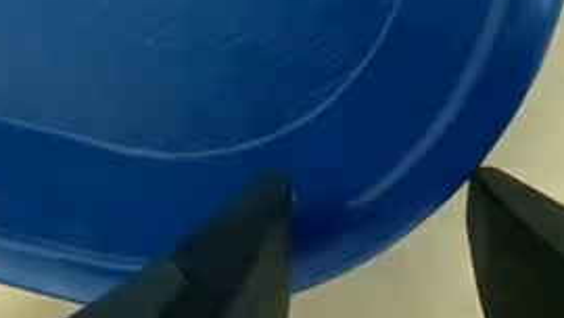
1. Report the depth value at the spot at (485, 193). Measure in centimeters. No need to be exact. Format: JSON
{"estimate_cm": 10}
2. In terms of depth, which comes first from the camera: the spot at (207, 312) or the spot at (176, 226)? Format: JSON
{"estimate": "spot at (207, 312)"}
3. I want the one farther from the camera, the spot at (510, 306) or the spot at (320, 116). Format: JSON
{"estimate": "spot at (320, 116)"}
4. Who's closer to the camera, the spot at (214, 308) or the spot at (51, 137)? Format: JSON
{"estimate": "spot at (214, 308)"}
